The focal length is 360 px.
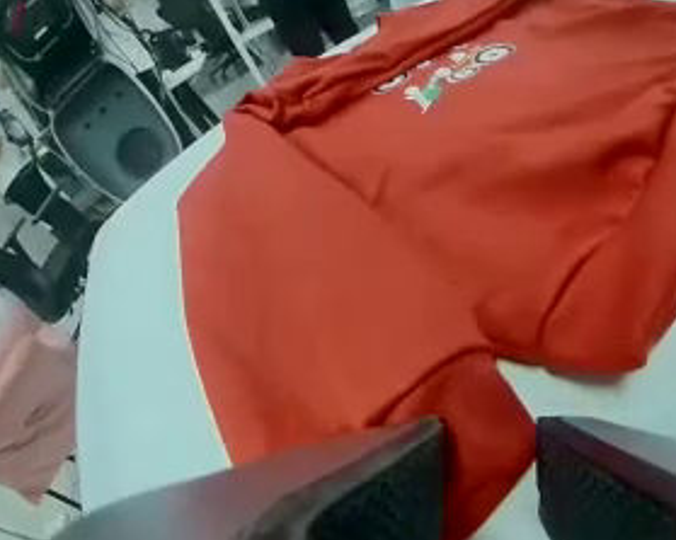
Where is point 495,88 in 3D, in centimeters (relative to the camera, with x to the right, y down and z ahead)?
(10.6, -13.4, 22.8)

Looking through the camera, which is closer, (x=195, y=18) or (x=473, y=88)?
(x=473, y=88)

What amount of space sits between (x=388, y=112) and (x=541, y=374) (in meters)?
0.236

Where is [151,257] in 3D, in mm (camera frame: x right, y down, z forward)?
(-174, -9, 352)

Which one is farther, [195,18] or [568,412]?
[195,18]

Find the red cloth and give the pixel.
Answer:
[478, 190]

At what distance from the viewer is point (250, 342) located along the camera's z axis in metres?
0.187

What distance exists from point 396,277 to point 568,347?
76mm

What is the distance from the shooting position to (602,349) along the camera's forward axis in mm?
88

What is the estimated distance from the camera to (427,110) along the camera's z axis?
25.3 centimetres

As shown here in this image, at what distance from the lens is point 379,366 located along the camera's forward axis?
0.436ft

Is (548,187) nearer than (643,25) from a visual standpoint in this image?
Yes

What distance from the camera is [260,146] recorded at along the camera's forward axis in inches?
11.40

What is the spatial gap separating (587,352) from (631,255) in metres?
0.037

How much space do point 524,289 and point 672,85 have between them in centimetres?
13.4

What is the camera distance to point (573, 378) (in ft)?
0.353

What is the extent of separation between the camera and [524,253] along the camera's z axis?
131mm

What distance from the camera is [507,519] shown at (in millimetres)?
96
